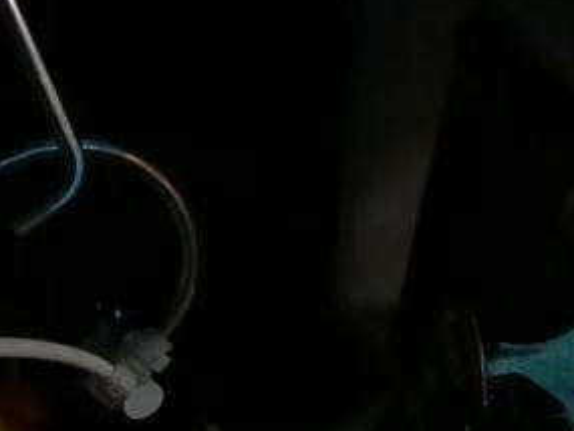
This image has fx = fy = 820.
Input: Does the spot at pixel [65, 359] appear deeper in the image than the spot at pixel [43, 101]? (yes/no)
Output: yes
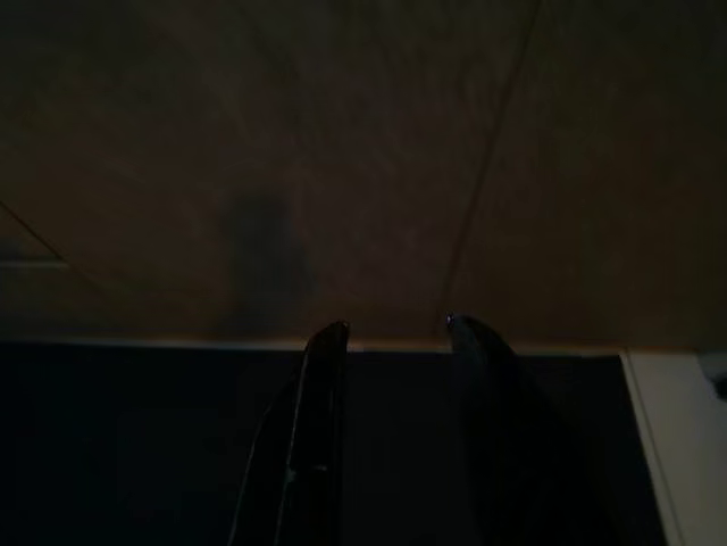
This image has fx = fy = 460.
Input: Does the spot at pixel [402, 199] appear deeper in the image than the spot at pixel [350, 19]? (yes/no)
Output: yes
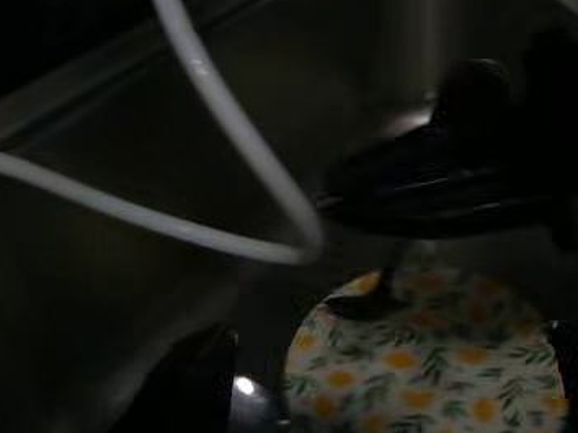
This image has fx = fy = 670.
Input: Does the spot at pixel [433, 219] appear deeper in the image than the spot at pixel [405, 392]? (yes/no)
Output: no
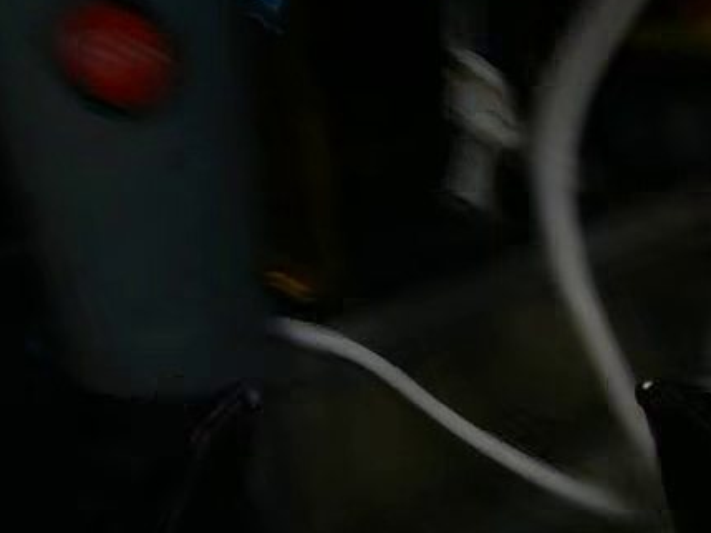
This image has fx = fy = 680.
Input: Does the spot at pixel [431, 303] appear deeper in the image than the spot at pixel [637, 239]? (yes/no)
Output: no
